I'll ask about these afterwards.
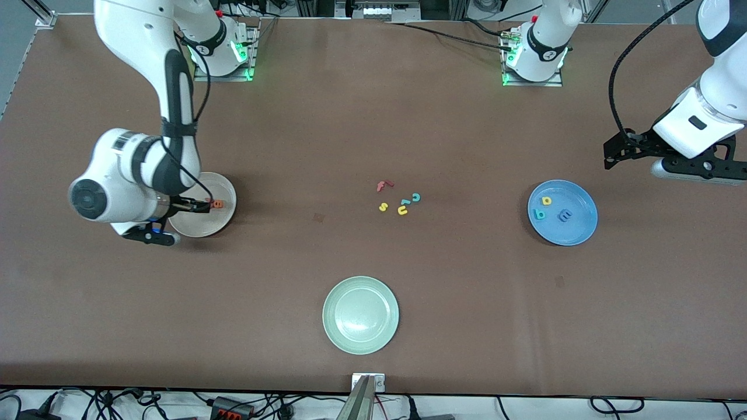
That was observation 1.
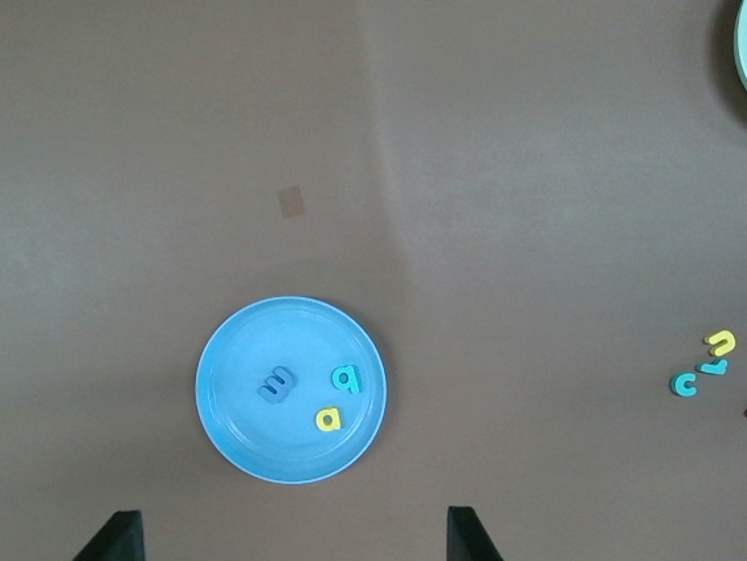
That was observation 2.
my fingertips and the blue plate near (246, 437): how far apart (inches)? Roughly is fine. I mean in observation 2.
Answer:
16
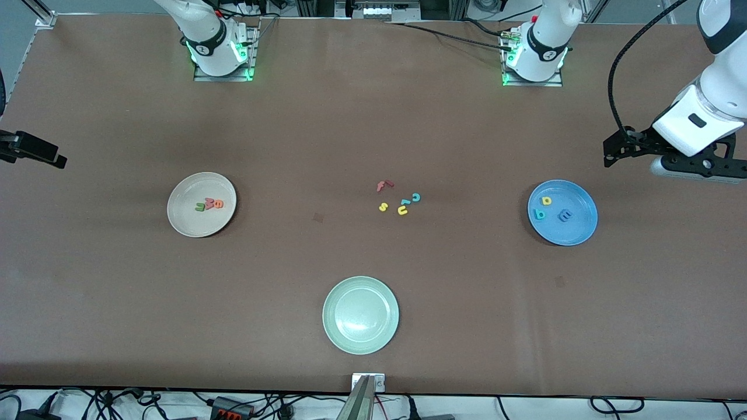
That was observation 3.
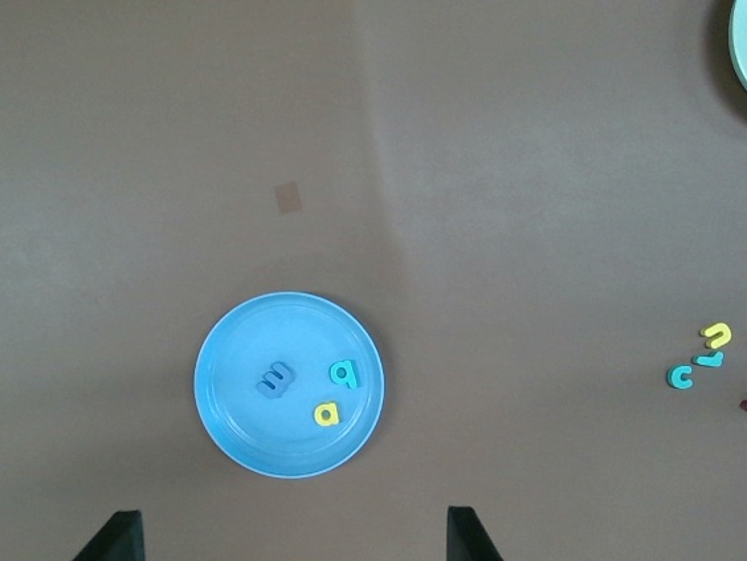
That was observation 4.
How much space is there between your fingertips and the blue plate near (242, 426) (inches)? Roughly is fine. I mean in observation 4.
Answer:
16
